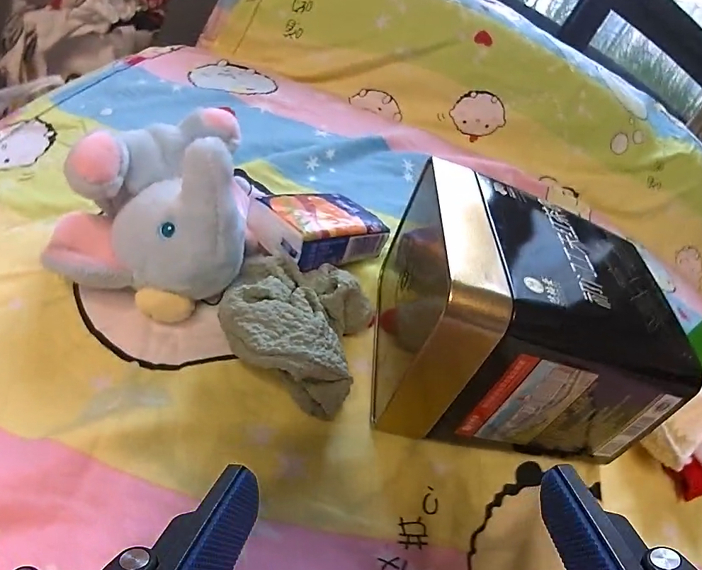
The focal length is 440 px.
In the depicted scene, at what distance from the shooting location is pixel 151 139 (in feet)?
0.61

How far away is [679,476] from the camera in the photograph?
0.23 m

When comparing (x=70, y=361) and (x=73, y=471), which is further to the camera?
(x=70, y=361)

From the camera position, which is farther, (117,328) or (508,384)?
(117,328)

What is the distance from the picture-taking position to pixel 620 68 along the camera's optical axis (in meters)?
1.06

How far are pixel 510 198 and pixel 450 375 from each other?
0.339ft

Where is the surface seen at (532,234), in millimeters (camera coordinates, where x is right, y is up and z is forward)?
(82, 25, 187)

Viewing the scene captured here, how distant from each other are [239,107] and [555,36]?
107.8cm

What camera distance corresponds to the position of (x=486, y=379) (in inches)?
6.23

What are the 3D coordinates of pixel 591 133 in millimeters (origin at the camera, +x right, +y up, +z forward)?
(329, 229, 528)

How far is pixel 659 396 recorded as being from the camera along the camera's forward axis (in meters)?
0.16

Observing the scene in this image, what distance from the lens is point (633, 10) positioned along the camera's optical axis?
0.88 meters

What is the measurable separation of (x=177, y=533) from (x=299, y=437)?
0.340 ft

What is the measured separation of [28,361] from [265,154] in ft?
0.76

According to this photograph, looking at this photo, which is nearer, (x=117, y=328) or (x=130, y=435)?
(x=130, y=435)

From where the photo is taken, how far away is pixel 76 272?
17.0 cm

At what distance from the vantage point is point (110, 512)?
12.6 centimetres

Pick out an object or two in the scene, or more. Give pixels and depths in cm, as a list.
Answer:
- cream towel (693, 435): 21.4 cm
- cartoon blanket (52, 435): 13.6 cm
- crumpled green cloth (299, 329): 17.3 cm
- grey plush elephant (172, 223): 17.4 cm
